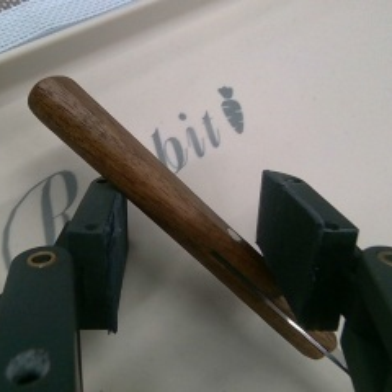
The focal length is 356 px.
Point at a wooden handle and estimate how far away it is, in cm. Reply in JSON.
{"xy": [139, 164], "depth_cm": 8.2}
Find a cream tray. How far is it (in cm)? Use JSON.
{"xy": [384, 123], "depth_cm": 15.9}
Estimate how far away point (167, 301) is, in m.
0.109
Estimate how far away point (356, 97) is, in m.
0.159
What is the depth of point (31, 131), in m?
0.113
